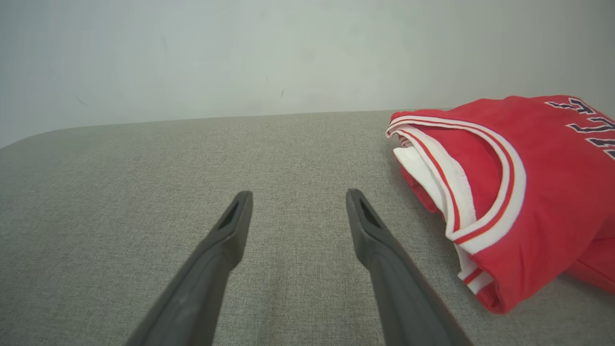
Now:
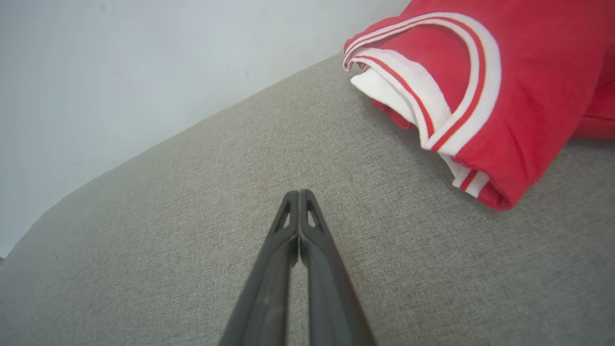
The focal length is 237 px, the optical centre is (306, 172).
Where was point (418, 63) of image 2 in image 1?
[457, 162]
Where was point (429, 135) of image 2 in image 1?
[455, 228]
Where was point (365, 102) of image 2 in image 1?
[394, 169]
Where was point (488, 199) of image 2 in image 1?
[485, 299]
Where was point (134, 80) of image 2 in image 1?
[179, 53]
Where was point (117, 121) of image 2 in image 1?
[142, 81]
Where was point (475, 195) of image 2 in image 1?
[475, 291]
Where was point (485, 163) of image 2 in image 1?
[496, 270]
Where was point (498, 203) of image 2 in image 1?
[492, 306]
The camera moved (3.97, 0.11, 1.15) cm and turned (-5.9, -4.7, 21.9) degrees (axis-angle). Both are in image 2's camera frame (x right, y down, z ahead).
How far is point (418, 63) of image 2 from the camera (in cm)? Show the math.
Match in image 1: (457, 162)
Lens distortion: small
Without the rotation = (457, 162) rotated by (5.9, 4.7, -21.9) degrees = (468, 72)
Shift in x = 468 - 418 = 50 px
Pixels from centre = 468 - 306 = 162 px
Depth = (focal length * move right - pixels from centre * move ahead) / shift = (237 * 3.97 - 162 * 1.15) / 50 = (940.89 - 186.3) / 50 = 754.59 / 50 = 15.1 cm
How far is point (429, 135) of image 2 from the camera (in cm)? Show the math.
Match in image 1: (455, 228)
Lens distortion: small
Without the rotation = (455, 228) rotated by (5.9, 4.7, -21.9) degrees = (488, 140)
Shift in x = 488 - 429 = 59 px
Pixels from centre = 488 - 306 = 182 px
Depth = (focal length * move right - pixels from centre * move ahead) / shift = (237 * 3.97 - 182 * 1.15) / 59 = (940.89 - 209.3) / 59 = 731.59 / 59 = 12.4 cm
